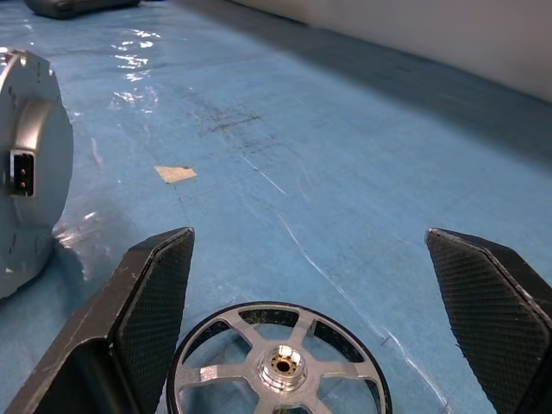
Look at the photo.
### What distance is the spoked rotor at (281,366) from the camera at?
about 13 cm

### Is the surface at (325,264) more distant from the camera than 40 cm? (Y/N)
N

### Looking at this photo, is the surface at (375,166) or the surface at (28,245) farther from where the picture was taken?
the surface at (375,166)

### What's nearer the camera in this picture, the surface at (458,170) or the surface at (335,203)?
the surface at (335,203)

